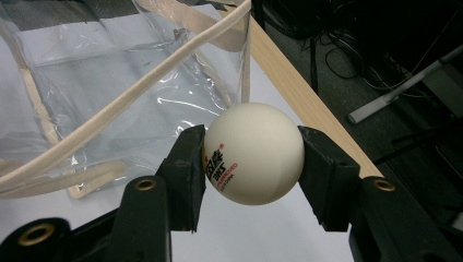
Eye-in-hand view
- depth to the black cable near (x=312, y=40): 159.0 cm
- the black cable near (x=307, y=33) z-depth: 154.4 cm
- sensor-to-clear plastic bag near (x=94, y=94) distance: 33.4 cm
